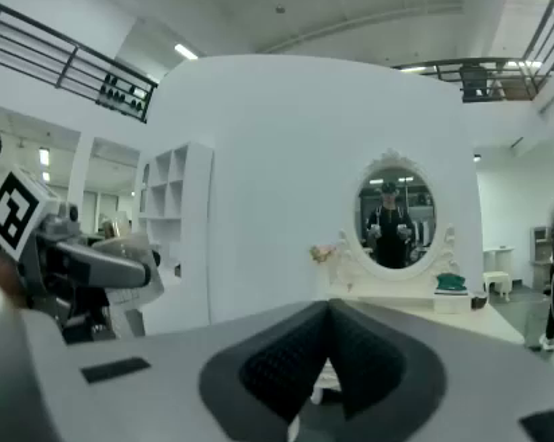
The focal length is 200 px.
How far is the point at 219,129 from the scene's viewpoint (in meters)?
1.89

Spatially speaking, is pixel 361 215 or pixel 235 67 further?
pixel 235 67

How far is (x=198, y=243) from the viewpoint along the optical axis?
174.2 cm

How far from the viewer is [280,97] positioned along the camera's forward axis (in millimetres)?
1504

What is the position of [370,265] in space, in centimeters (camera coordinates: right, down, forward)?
(49.7, 25.3, 101.9)

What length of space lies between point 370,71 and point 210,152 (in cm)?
153.9

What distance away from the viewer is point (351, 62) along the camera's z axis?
1178 millimetres

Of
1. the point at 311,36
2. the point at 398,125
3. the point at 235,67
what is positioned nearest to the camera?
the point at 398,125

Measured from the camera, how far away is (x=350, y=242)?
3.581 feet

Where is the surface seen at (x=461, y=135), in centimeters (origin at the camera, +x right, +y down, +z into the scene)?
(102.0, -47.6, 77.5)

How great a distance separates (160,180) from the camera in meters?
2.02

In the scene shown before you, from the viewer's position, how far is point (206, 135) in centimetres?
199.5

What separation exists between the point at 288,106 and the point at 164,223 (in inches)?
60.58

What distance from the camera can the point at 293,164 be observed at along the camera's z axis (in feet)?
4.49

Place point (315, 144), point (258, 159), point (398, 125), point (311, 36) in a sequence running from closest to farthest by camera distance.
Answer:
point (398, 125)
point (315, 144)
point (258, 159)
point (311, 36)

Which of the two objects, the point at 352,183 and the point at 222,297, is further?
the point at 222,297

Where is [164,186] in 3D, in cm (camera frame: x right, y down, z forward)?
(-109.0, -31.2, 190.0)

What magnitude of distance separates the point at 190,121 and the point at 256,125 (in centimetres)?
110.9

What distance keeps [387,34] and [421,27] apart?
86.6 cm

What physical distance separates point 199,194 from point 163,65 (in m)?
4.34

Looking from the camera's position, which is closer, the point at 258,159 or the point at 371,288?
the point at 371,288

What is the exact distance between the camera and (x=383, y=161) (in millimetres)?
983

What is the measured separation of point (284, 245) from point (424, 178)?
0.95 m
